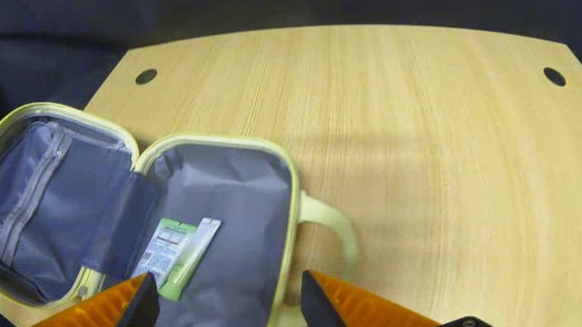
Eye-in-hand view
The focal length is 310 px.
* **deeper object, the point at (48, 8) vs the point at (413, 286):** the point at (48, 8)
* **deeper object, the point at (175, 106) vs the point at (71, 324):** the point at (175, 106)
* **deeper object, the point at (368, 35) vs the point at (469, 224):** the point at (368, 35)
* **range to the point at (31, 3):** 45.4 cm
* **the point at (31, 3) to the point at (175, 106) straight line:** 52.8 cm
